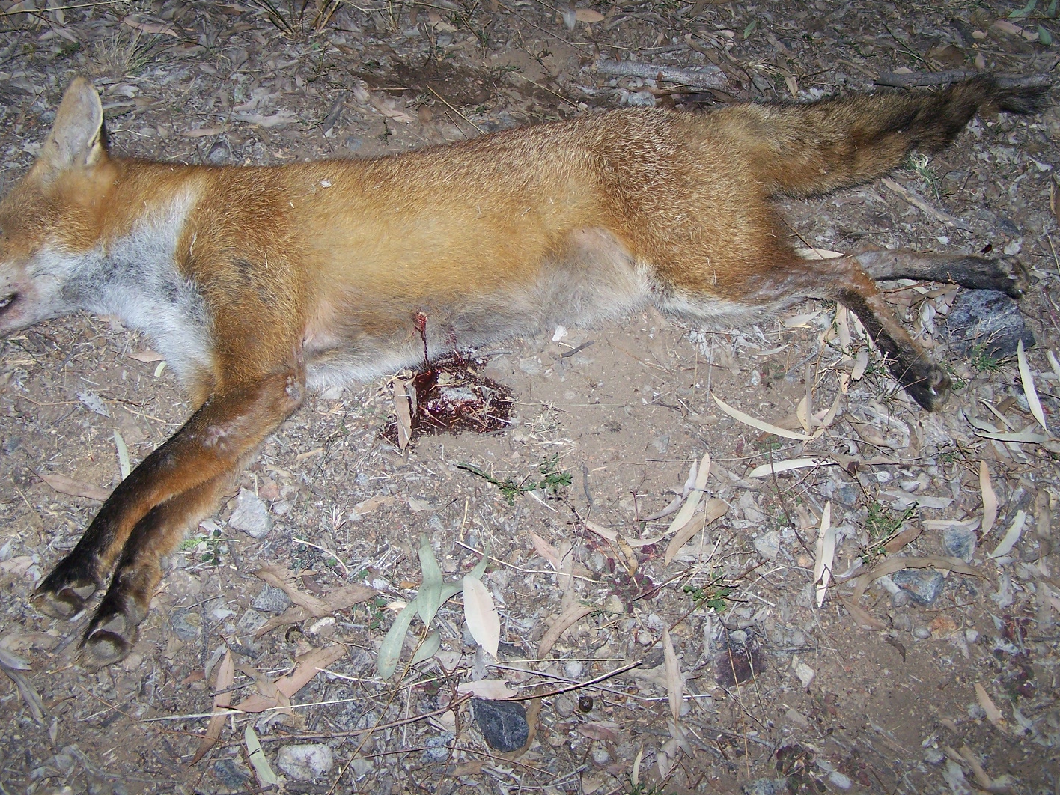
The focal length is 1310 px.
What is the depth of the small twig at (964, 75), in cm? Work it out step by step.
Edge pixels: (876, 79), (1052, 79)
Physical size ~ 18.1 cm
Size in the image = 1052 - 876 = 176 px
Depth = focal length * physical size / size in the image = 1310 * 18.1 / 176 = 134.7 cm
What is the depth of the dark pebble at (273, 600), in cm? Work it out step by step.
Edge pixels: (256, 594), (288, 608)
Physical size ~ 2.5 cm
Size in the image = sqrt((288 - 256)**2 + (608 - 594)**2) = 35 px
Depth = focal length * physical size / size in the image = 1310 * 2.5 / 35 = 93.6 cm
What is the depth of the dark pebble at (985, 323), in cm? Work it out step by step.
Edge pixels: (947, 331), (1032, 331)
Physical size ~ 7.2 cm
Size in the image = 1032 - 947 = 85 px
Depth = focal length * physical size / size in the image = 1310 * 7.2 / 85 = 111.0 cm
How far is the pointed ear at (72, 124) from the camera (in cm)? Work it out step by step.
Edge pixels: (90, 83), (55, 173)
Physical size ~ 8.2 cm
Size in the image = sqrt((90 - 55)**2 + (173 - 83)**2) = 97 px
Depth = focal length * physical size / size in the image = 1310 * 8.2 / 97 = 110.7 cm
